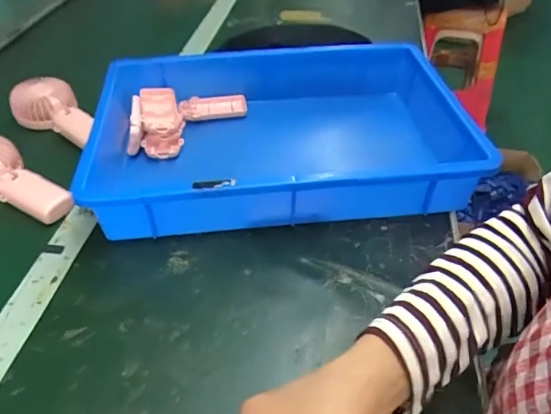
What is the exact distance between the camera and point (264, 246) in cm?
49.2

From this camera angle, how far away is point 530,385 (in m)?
0.25

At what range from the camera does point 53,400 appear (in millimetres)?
372

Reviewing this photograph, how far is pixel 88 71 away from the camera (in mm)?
1517

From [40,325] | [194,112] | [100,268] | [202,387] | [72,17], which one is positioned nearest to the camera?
[202,387]

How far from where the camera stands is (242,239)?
0.50 metres

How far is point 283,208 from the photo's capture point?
0.48 meters

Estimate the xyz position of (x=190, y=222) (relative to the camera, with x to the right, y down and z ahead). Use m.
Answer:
(-0.092, 0.017, 0.485)

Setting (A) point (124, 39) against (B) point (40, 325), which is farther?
(A) point (124, 39)

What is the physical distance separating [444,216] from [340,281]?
6.17 inches

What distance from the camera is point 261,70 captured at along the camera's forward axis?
0.68 m

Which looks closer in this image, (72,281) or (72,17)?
(72,281)

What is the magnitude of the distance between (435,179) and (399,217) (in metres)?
0.07

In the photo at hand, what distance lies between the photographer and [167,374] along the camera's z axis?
38.7cm

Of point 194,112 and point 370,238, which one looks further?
point 194,112

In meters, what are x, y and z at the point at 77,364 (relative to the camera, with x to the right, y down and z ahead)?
(-0.173, 0.137, 0.394)

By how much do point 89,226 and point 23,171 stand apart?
0.12 m

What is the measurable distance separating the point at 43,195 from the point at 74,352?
0.722ft

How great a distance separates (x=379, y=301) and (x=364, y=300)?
15mm

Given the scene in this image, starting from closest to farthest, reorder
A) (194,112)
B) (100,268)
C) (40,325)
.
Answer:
(40,325), (100,268), (194,112)

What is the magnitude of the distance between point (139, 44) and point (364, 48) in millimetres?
988

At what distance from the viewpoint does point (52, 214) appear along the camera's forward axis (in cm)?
52.8

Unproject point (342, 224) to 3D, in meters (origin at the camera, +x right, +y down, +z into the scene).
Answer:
(0.076, 0.020, 0.514)
